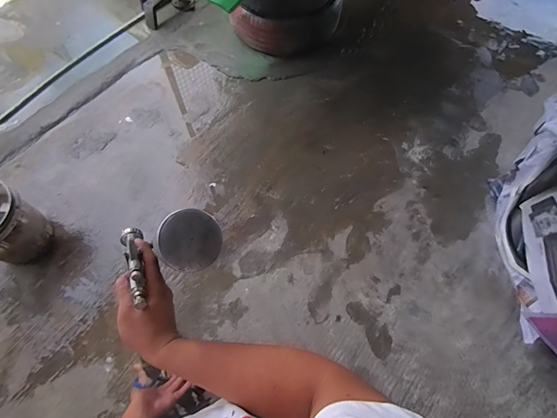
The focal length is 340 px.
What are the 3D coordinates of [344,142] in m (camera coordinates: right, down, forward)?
(0.344, -0.347, 1.762)

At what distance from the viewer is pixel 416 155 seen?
177.9 cm

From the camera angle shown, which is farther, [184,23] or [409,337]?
[184,23]

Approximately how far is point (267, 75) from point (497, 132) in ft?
4.32

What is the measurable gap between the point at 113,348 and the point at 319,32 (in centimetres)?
192.6

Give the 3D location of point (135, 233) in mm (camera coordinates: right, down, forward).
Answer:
(-217, 37, 508)

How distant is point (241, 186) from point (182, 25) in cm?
116.9

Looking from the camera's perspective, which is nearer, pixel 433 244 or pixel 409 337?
pixel 409 337

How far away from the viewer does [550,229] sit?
3.574ft

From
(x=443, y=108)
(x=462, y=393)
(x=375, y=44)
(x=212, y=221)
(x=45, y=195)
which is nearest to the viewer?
(x=212, y=221)

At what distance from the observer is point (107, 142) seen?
5.566 ft

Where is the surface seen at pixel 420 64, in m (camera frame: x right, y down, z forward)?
(0.869, -0.883, 2.047)

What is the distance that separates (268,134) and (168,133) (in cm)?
51.8

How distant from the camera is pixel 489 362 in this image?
136.8 centimetres

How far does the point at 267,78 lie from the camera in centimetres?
194.5

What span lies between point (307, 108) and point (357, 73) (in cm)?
39.7

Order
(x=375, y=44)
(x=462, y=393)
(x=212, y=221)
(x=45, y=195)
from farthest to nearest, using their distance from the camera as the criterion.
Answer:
(x=375, y=44) → (x=45, y=195) → (x=462, y=393) → (x=212, y=221)

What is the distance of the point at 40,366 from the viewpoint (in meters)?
1.31

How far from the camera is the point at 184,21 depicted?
2068 mm

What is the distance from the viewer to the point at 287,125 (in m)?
1.78

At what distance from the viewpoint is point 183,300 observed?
141.3 cm

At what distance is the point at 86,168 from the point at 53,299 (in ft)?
2.03

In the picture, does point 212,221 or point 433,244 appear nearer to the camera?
point 212,221
